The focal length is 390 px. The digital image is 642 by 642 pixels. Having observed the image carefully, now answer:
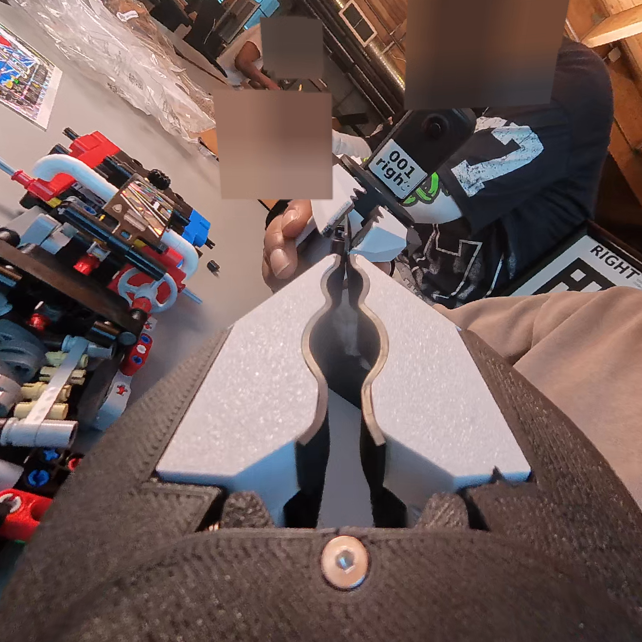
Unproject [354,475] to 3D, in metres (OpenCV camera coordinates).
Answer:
(0.028, 0.116, 0.306)

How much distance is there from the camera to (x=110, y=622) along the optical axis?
0.049 metres

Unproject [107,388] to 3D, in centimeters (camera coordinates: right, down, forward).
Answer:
(-8.9, 2.7, 17.6)

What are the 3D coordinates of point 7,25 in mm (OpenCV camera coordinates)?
(-295, -282, 375)

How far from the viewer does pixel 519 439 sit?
0.227ft

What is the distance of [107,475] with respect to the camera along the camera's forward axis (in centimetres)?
6.8

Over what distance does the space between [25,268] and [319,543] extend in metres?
0.129

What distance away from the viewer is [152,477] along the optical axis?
6.8 centimetres

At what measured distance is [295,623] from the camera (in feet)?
0.156

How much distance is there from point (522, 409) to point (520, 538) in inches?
0.99

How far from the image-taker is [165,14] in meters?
3.019

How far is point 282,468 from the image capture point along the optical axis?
71mm

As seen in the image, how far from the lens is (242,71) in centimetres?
246.7

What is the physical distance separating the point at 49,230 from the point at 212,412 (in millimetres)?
172

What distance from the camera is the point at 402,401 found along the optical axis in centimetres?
7.8
